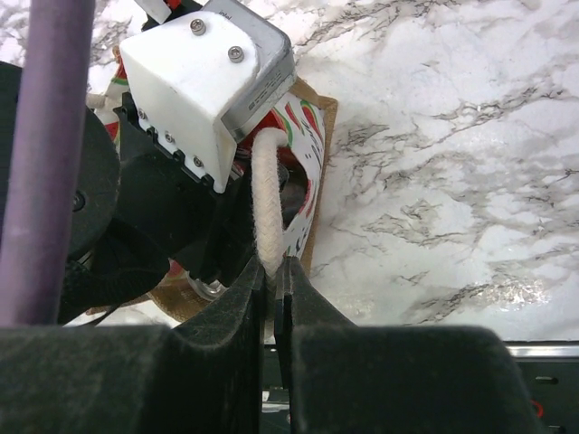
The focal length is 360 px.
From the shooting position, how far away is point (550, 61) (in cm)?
29.3

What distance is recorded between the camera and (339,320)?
81 mm

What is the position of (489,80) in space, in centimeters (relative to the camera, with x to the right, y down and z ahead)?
(17.5, -12.1, 31.0)

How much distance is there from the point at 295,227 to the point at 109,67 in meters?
0.401

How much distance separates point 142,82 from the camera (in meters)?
0.137

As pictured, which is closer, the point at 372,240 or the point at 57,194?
the point at 57,194

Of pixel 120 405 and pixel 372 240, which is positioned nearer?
pixel 120 405

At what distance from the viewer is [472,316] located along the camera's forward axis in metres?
0.318

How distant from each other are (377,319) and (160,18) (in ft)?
1.010

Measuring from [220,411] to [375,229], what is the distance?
12.11 inches

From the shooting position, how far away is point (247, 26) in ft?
0.433

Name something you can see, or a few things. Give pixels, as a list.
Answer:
- rope handle (266,199)

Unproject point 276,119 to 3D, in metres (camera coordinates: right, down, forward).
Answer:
(-0.009, -0.062, 0.222)

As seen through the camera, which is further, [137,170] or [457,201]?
[457,201]

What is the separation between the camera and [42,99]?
0.077m

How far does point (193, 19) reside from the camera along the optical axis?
5.14 inches

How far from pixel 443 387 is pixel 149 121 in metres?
0.166

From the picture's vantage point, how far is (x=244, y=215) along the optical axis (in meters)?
0.196
